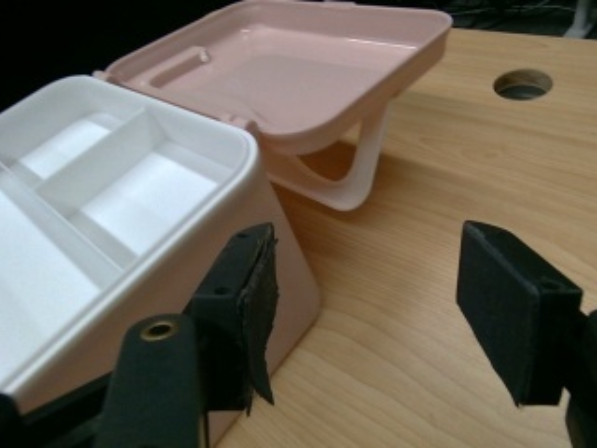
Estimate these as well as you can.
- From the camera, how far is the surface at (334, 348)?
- 24.9 centimeters
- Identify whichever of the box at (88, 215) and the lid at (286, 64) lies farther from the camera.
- the lid
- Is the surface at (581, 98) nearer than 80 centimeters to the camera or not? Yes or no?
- yes
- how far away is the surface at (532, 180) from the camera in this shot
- 28.1 centimeters
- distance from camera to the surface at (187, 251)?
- 16.3 centimeters
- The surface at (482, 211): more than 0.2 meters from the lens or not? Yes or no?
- yes
